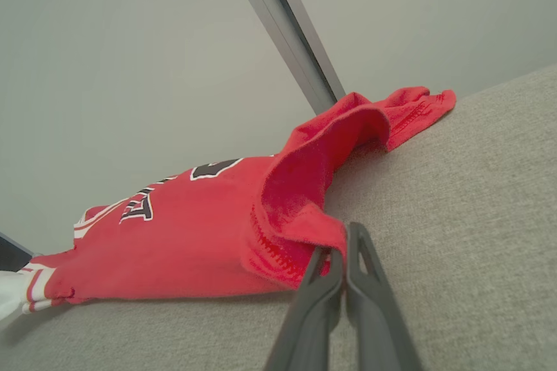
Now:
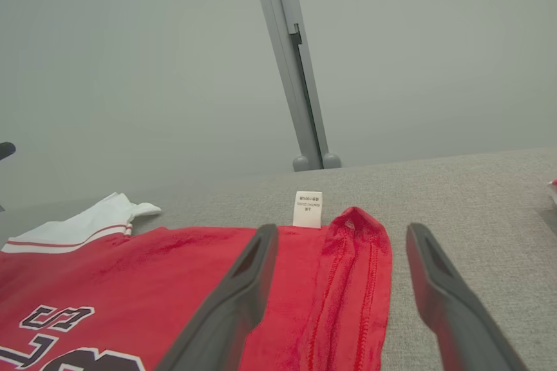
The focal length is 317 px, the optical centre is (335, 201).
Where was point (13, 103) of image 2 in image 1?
[30, 161]
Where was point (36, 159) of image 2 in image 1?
[75, 210]
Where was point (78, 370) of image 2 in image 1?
out of view
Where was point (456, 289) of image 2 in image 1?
on the gripper
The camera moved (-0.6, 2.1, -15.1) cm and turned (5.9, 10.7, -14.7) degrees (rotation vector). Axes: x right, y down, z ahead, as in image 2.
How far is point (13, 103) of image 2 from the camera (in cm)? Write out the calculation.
In image 1: (30, 161)
Lens distortion: too large to triangulate
Depth by eye ≈ 73.5 cm
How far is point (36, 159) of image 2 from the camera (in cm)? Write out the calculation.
In image 1: (75, 210)
Lens distortion: too large to triangulate
Depth by eye ≈ 82.3 cm
